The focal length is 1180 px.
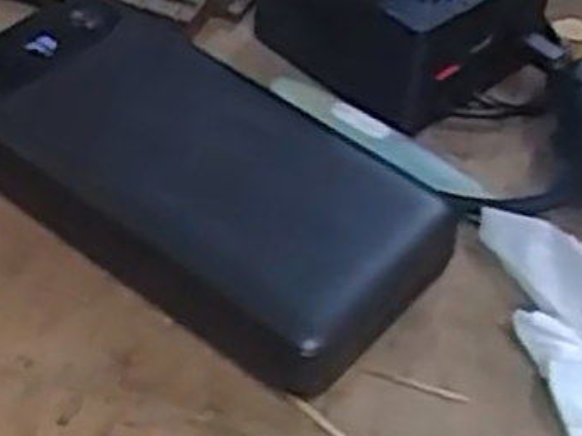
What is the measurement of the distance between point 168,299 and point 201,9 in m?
0.128

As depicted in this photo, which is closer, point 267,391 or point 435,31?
point 267,391

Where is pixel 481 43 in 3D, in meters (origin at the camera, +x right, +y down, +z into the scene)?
(0.062, -0.057, 0.384)

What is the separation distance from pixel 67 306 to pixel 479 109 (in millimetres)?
151

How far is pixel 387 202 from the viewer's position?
1.101 ft

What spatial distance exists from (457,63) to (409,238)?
3.09 inches

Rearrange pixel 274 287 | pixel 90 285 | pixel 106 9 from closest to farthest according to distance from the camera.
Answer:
pixel 274 287
pixel 90 285
pixel 106 9

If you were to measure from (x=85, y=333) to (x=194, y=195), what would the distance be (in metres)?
0.048

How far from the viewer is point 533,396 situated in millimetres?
322

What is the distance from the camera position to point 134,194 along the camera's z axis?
0.332m

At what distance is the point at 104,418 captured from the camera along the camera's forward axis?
31.6 centimetres

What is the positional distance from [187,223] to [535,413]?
0.354 feet

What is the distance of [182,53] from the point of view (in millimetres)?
382

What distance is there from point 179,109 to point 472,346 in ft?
0.371

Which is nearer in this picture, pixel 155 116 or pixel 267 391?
pixel 267 391

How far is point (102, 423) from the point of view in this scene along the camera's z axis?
0.315m

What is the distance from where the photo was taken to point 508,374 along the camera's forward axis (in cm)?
32.8

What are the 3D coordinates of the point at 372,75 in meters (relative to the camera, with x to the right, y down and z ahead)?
(0.026, -0.046, 0.383)

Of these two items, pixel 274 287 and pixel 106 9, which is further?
pixel 106 9

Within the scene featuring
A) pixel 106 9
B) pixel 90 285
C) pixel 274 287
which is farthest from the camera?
pixel 106 9

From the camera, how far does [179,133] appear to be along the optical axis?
1.158 feet

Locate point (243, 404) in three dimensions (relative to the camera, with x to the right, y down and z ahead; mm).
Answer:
(-13, 50, 318)

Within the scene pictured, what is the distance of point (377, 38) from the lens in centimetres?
37.4
